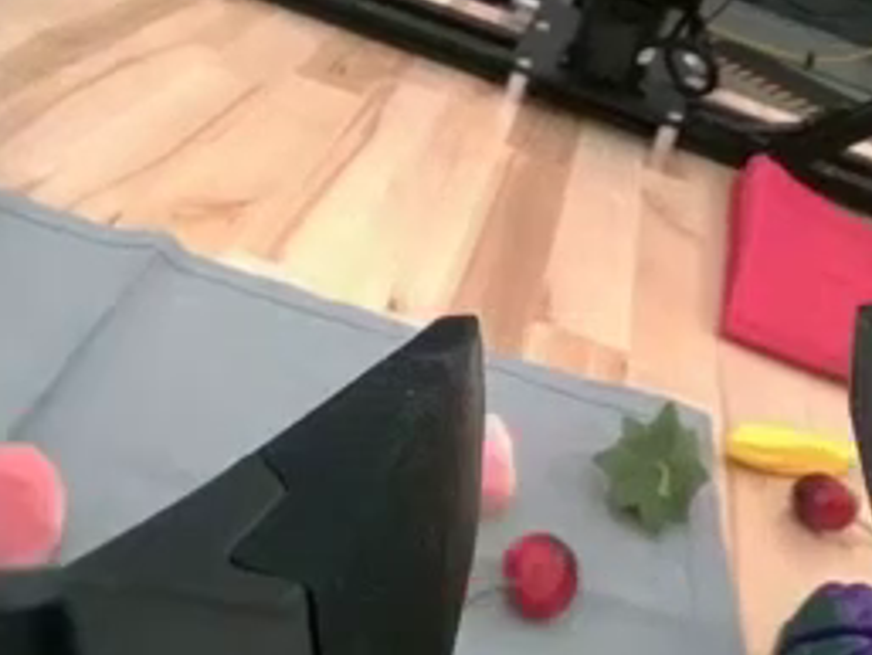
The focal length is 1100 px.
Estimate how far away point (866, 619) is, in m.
0.311
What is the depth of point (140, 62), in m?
0.593
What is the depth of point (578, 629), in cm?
32.9
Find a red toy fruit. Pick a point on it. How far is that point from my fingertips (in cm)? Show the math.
Where the fingertips would meet: at (663, 360), depth ~ 11.0 cm
Red toy fruit: at (537, 558), depth ~ 32.8 cm
Ahead = object depth - fingertip depth = 32.8 - 11.0 = 21.8 cm
Right of the fingertips ~ -1.7 cm
Down from the fingertips ~ 9.7 cm
Distance = sqrt(ahead**2 + right**2 + down**2) = sqrt(21.8**2 + (-1.7)**2 + 9.7**2) = 23.9 cm
